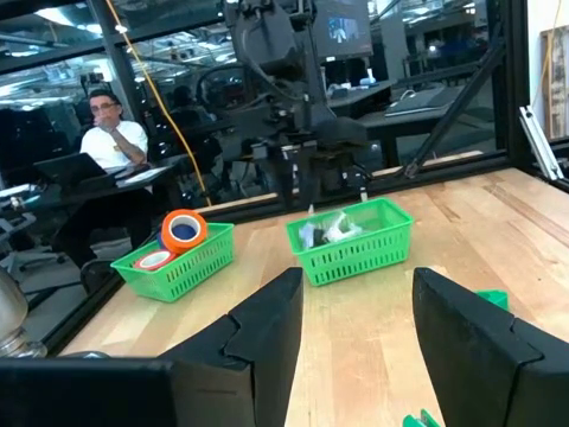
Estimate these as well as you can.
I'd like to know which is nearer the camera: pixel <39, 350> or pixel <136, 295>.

Pixel <39, 350>.

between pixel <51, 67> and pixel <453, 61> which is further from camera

Pixel <51, 67>.

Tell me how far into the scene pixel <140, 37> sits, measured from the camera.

Roughly 10.1 feet.

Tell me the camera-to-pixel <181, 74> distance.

Roughly 10.2 feet.

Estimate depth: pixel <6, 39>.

Roughly 10.9 feet.

